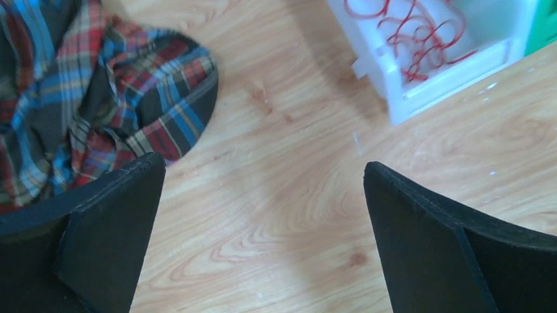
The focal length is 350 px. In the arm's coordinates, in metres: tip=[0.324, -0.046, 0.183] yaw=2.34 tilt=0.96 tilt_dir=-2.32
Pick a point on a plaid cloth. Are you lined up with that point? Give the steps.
Plaid cloth: at (62, 90)
Spot straight below the gripper: (279, 159)
Offset right in the picture ≈ -0.162 m
Offset up in the picture ≈ 0.050 m
Picture right, in the arm's axes = (cos(yaw), sin(yaw)) = (cos(2.34), sin(2.34)) = (-0.696, 0.718)
Picture up, in the arm's axes = (-sin(yaw), cos(yaw)) = (-0.718, -0.696)
Move = offset right * picture right + offset up * picture up = -0.162 * (-0.696, 0.718) + 0.050 * (-0.718, -0.696) = (0.077, -0.151) m
New position = tip + move = (0.324, -0.046) + (0.077, -0.151) = (0.401, -0.197) m
Length of the move = sqrt(0.077^2 + (-0.151)^2) = 0.169 m
Lined up (within 0.02 m)? 0.169 >= 0.02, so no
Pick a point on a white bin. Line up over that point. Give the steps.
White bin: at (497, 7)
Spot straight below the gripper: (279, 159)
Offset right in the picture ≈ 0.171 m
Offset up in the picture ≈ 0.120 m
Picture right, in the arm's axes = (cos(yaw), sin(yaw)) = (cos(2.34), sin(2.34)) = (-0.696, 0.718)
Picture up, in the arm's axes = (-sin(yaw), cos(yaw)) = (-0.718, -0.696)
Move = offset right * picture right + offset up * picture up = 0.171 * (-0.696, 0.718) + 0.120 * (-0.718, -0.696) = (-0.205, 0.039) m
New position = tip + move = (0.324, -0.046) + (-0.205, 0.039) = (0.119, -0.007) m
Length of the move = sqrt((-0.205)^2 + 0.039^2) = 0.209 m
Lined up to begin with (within 0.02 m)? 0.209 >= 0.02, so no
